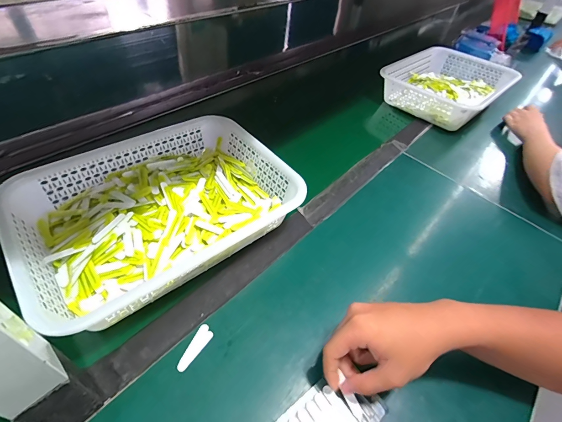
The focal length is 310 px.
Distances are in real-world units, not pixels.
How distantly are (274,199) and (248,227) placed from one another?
0.083m

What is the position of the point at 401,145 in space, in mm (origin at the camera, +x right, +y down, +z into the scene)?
(275, -149, 692)

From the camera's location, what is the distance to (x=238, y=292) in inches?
16.63

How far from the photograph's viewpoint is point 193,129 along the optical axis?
1.811ft

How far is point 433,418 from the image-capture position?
0.347m

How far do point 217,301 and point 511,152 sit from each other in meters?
0.757

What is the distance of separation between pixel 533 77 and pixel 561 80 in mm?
217

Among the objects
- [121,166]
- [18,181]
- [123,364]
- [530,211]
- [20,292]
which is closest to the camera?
[20,292]

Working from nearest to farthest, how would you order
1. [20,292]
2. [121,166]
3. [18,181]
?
[20,292] → [18,181] → [121,166]

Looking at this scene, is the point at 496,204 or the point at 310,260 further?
the point at 496,204

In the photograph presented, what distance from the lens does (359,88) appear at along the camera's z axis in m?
1.848

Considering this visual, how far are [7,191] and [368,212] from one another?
52.1 centimetres

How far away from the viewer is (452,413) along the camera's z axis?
0.352 meters

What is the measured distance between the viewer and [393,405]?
34.9 cm

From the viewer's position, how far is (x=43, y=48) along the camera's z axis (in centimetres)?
86.0

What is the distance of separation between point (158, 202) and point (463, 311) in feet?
1.335

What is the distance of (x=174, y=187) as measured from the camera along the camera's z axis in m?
0.466

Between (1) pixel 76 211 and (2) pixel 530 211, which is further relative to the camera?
(2) pixel 530 211

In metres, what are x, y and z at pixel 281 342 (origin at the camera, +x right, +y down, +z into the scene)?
(0.000, 0.160, 0.384)

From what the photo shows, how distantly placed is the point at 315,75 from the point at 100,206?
171.2 cm

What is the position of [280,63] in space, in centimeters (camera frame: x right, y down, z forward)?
(-0.3, -84.4, 172.9)

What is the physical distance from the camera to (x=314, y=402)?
0.337m

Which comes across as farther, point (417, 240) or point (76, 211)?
point (417, 240)
